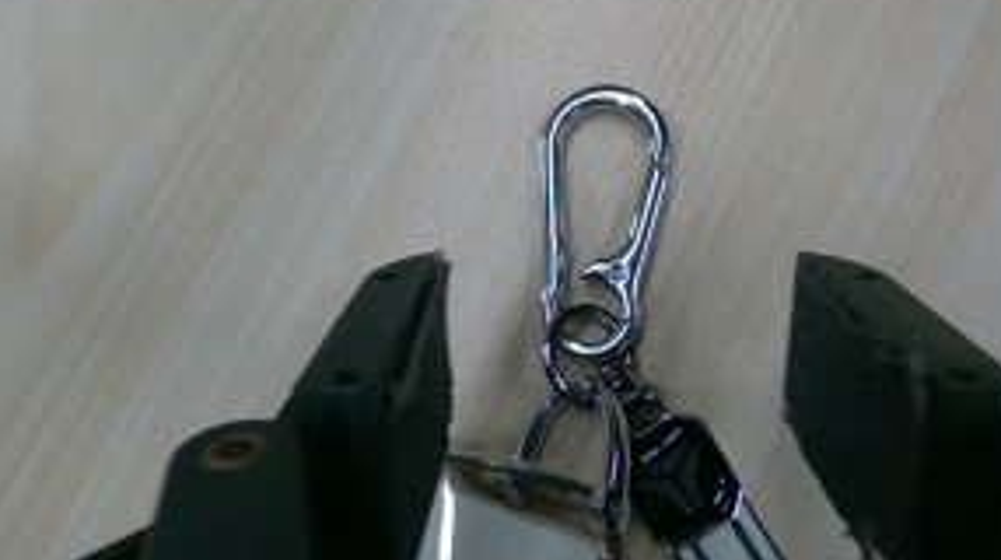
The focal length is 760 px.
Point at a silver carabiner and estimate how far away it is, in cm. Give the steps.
Pixel: (614, 271)
Endpoints: (603, 89), (603, 358)
Span in pixels = 358 - 89 = 269 px
True span ≈ 4.5 cm
Distance = focal length × true span / span in pixels = 760 × 4.5 / 269 = 12.7 cm
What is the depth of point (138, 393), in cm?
13.4
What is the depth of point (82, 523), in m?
0.133
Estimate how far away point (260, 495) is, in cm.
6.2
